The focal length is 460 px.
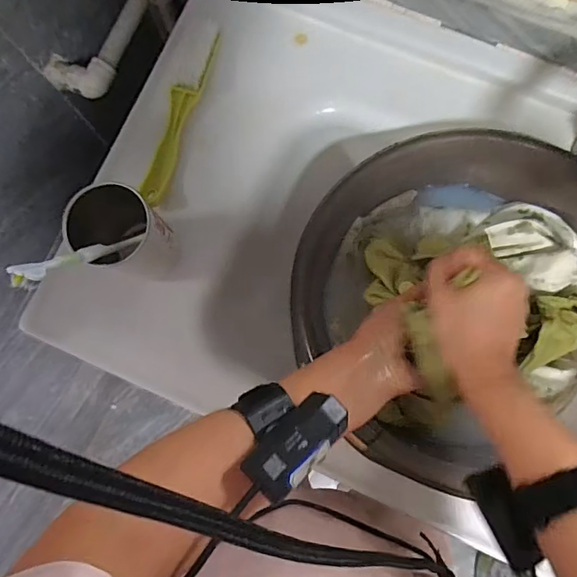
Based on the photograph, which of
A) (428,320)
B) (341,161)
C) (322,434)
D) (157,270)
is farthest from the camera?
(341,161)

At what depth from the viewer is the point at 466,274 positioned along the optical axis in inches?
14.05

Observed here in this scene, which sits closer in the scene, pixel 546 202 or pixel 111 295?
pixel 111 295

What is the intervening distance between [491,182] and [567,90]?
0.118 metres

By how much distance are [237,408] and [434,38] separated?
466 mm

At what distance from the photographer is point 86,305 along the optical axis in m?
0.498

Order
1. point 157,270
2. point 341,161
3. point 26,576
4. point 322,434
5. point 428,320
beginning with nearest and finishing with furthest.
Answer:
point 26,576 → point 322,434 → point 428,320 → point 157,270 → point 341,161

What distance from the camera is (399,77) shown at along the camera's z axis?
0.550 metres

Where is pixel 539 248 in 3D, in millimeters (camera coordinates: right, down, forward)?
(282, -45, 522)

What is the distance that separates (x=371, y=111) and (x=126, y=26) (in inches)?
13.97

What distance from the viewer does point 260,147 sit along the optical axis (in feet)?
1.824

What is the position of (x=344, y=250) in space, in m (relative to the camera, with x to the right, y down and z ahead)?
(0.068, -0.046, 0.566)

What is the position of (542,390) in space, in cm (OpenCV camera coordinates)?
(27.4, 11.0, 50.1)

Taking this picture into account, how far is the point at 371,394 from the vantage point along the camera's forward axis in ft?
1.183

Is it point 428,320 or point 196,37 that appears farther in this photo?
point 196,37

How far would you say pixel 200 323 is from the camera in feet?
1.697

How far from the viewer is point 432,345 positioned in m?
0.371

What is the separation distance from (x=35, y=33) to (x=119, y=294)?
345 millimetres

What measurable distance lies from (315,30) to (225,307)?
34.0 centimetres

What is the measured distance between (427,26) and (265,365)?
0.435 m

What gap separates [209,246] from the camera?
53.0cm

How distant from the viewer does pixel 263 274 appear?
568 millimetres
